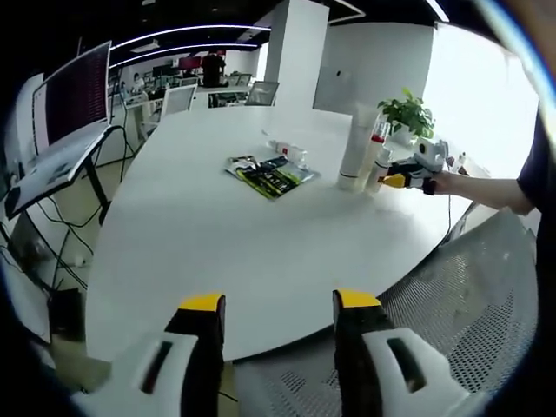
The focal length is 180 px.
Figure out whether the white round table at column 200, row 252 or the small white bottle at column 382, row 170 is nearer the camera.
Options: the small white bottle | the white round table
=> the white round table
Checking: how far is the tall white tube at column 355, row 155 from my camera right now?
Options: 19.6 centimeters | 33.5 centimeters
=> 33.5 centimeters
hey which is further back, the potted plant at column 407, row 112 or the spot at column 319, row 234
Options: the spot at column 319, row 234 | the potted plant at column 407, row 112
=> the potted plant at column 407, row 112
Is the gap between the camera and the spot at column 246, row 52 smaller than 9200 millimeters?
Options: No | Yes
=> Yes
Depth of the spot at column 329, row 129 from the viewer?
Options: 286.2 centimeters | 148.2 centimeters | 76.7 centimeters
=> 76.7 centimeters
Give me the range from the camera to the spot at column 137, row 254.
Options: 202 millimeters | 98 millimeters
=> 202 millimeters
